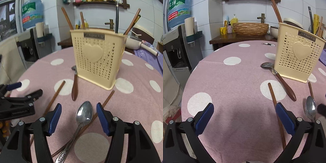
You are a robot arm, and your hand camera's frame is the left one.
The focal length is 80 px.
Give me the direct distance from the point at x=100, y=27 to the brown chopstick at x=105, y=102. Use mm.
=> Straight line: 1086 millimetres.
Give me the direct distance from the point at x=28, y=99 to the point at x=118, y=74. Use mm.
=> Straight line: 293 millimetres.
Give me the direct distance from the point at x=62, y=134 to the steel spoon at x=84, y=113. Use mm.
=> Straight line: 67 millimetres.
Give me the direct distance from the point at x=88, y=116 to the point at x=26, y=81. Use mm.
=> Straight line: 287 millimetres.
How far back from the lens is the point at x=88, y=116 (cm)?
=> About 14 centimetres.
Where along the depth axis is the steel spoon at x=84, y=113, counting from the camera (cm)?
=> About 15 centimetres.
